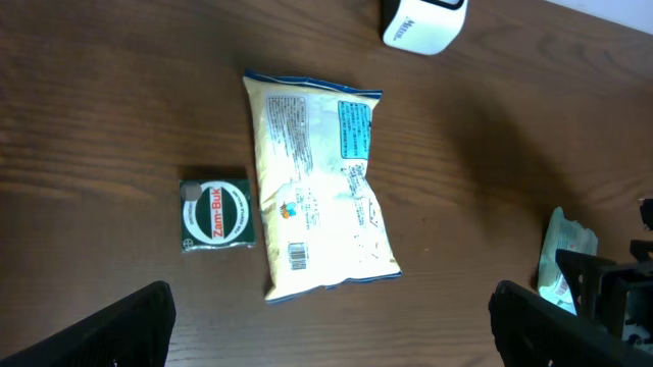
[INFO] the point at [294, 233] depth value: 31 cm
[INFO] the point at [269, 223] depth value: 31 cm
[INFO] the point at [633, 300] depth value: 24 cm
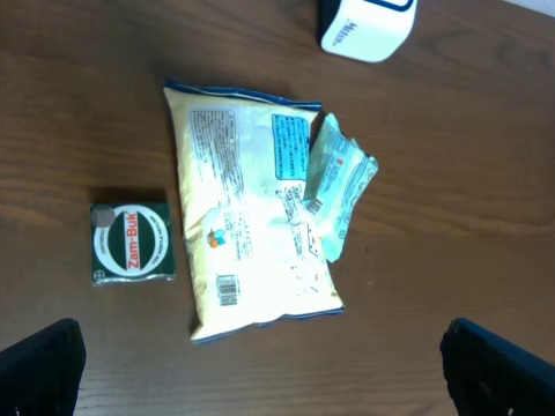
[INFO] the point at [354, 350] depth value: 38 cm
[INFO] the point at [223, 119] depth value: 30 cm
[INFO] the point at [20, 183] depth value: 29 cm
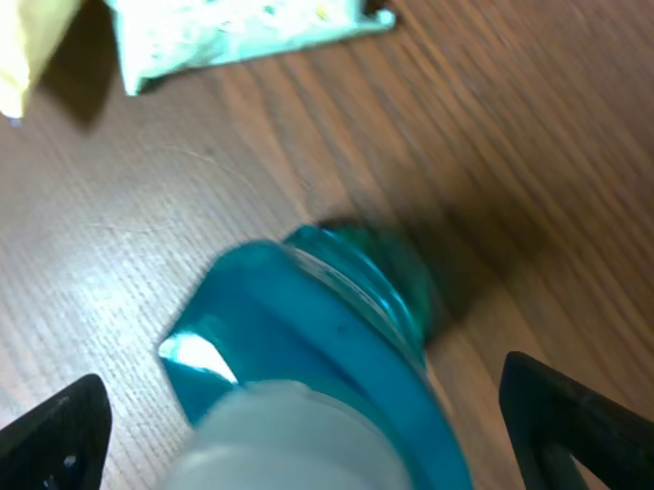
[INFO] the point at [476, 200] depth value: 20 cm
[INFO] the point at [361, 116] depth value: 20 cm
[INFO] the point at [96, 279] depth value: 22 cm
